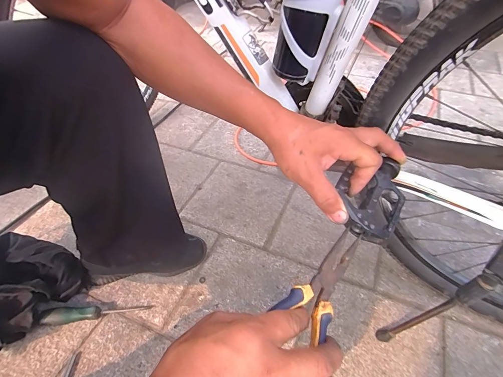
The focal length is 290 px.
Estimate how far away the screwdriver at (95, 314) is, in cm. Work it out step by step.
Opposite edges: (39, 320), (153, 305)
Actual size across the view ≈ 23.6 cm
Size in the image = √((153 - 39)² + (320 - 305)²) = 115 px
Depth = focal length × actual size / size in the image = 290 × 23.6 / 115 = 59.5 cm
